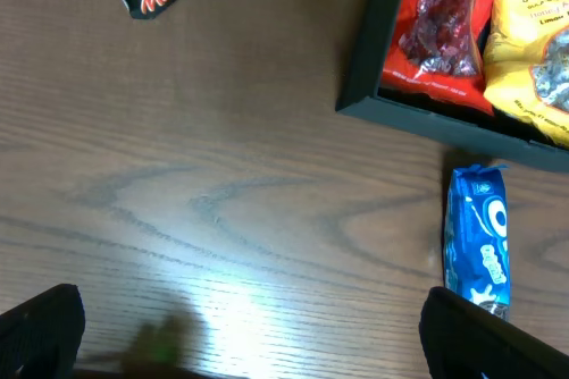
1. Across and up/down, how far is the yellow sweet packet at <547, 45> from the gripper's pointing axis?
right by 22.6 cm and up by 3.8 cm
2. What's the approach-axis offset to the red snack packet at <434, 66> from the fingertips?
approx. 22.0 cm
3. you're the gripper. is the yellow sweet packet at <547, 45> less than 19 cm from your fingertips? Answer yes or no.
no
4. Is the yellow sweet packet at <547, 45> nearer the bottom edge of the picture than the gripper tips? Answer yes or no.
no
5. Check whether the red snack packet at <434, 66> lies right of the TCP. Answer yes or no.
yes
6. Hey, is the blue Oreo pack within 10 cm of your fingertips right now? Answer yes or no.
no
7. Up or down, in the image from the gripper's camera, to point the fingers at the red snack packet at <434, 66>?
up
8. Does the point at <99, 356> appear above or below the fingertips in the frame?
below
